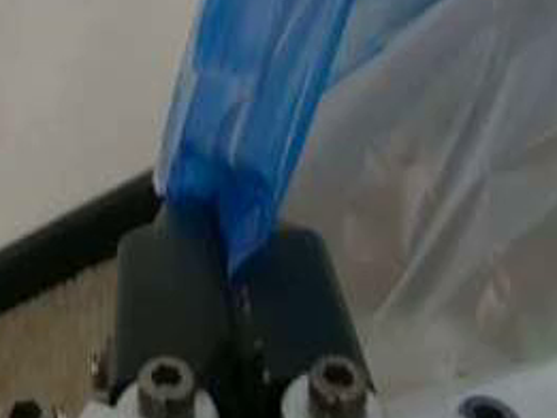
Say the depth of the surface at [105, 284]. Give it in cm. 56.1 cm
Of the two, the surface at [73, 11] and the surface at [67, 173], which one is farther back? The surface at [67, 173]
Is the surface at [97, 207] nearer than 100 cm to the camera or not? Yes
Range to the surface at [22, 101] (cm)? 48.2 cm
Find the distance between the surface at [257, 252] and the camera. Give it in cm. 12.2 cm
Roughly how far is the surface at [67, 173] from the surface at [105, 284] in the actual scene (cm)? 7.9 cm
